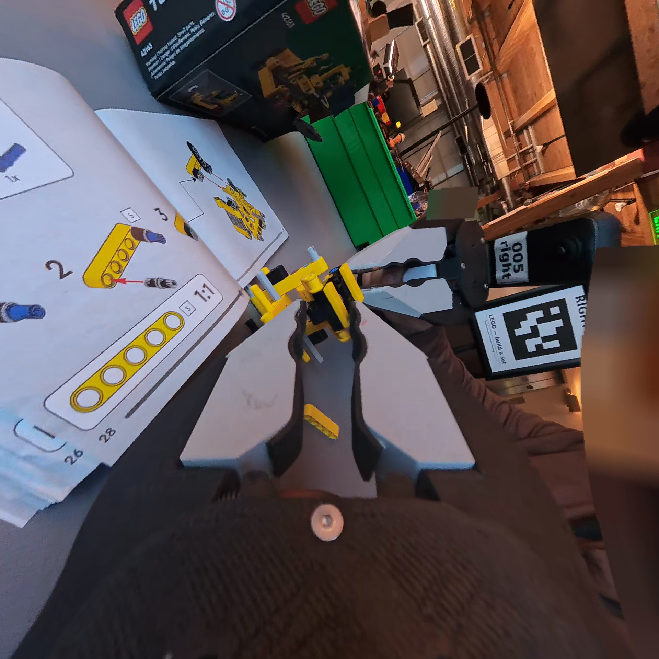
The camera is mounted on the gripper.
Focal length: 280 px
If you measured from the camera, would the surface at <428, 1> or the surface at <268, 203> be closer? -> surface at <268, 203>
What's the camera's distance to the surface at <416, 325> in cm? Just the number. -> 31.3
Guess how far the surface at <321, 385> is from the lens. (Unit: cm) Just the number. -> 22.1
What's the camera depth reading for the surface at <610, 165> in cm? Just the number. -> 320.7
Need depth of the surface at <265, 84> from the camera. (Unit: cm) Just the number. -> 19.8
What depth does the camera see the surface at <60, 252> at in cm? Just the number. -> 7.9
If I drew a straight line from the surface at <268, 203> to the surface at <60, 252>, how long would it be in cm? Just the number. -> 19.7
